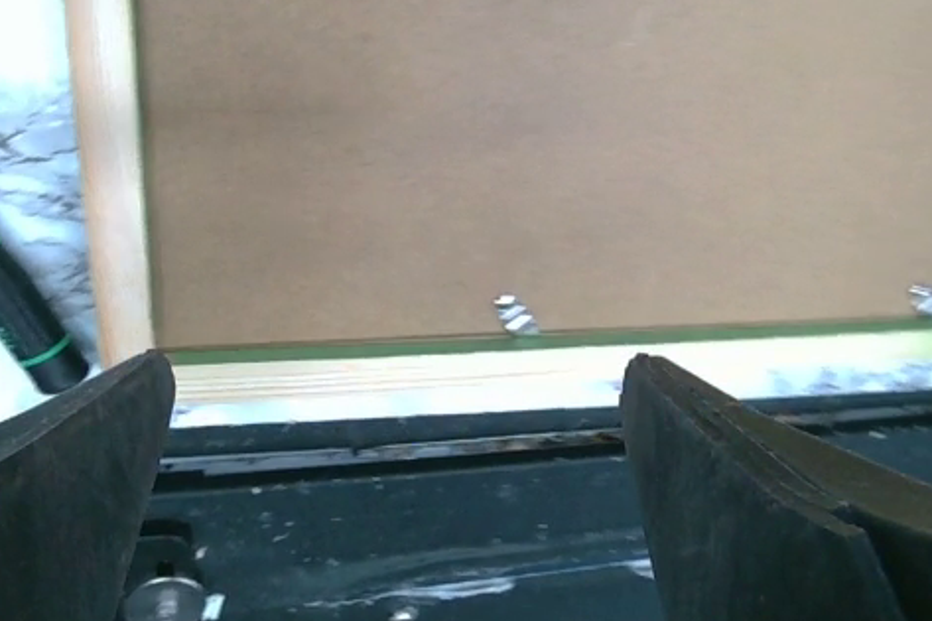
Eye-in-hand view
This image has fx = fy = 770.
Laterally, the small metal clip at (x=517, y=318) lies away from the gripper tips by 3.7 centimetres to the right.
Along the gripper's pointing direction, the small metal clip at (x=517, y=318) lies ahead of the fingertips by 8.6 centimetres.
